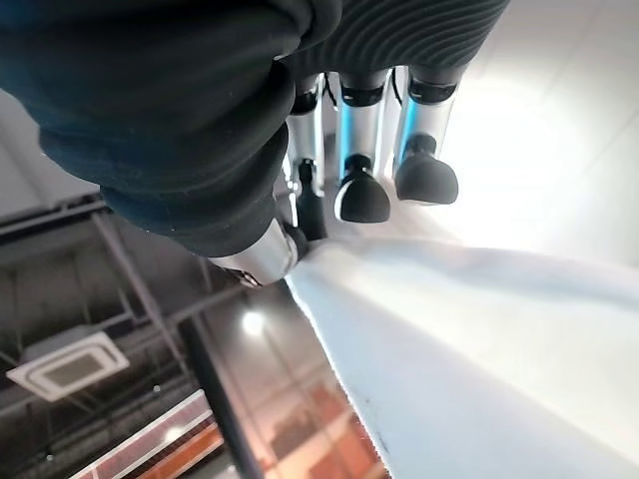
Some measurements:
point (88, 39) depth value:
4.1 centimeters
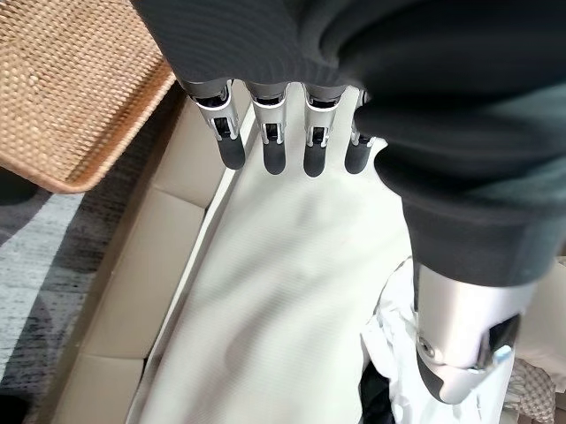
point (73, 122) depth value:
35.7 centimeters
